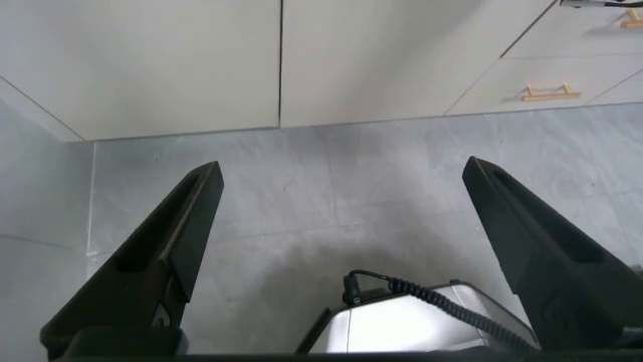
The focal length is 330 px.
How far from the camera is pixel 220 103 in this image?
56.5 centimetres

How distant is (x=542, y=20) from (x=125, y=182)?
868mm

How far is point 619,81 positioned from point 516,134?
0.256m

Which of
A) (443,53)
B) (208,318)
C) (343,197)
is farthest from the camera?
(343,197)

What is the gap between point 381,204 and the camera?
81.5 centimetres

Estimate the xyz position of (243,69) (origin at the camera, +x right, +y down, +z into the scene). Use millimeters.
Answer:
(-119, -176, 492)

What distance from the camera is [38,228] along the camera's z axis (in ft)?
1.730

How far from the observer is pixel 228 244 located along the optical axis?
731 mm

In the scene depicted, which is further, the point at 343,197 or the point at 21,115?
the point at 343,197

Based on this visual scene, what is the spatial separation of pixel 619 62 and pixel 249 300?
38.80 inches

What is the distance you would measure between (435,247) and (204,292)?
0.560 m

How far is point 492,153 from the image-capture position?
916 millimetres

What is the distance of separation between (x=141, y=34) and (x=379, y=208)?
2.005ft

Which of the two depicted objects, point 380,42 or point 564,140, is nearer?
point 380,42

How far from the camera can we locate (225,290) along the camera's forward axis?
70.8cm

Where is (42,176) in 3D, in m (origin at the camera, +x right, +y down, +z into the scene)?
(-0.480, -0.013, 0.541)

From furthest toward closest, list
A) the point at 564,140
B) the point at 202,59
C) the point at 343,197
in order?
the point at 564,140 → the point at 343,197 → the point at 202,59

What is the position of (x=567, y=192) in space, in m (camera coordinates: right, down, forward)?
(0.728, 0.025, 0.930)

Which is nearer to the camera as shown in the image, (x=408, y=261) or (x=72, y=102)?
(x=72, y=102)

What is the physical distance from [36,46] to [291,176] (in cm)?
51.4

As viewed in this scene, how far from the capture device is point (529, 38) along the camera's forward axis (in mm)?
551

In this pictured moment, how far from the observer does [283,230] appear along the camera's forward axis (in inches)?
29.84

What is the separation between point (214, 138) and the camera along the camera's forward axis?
0.772 metres
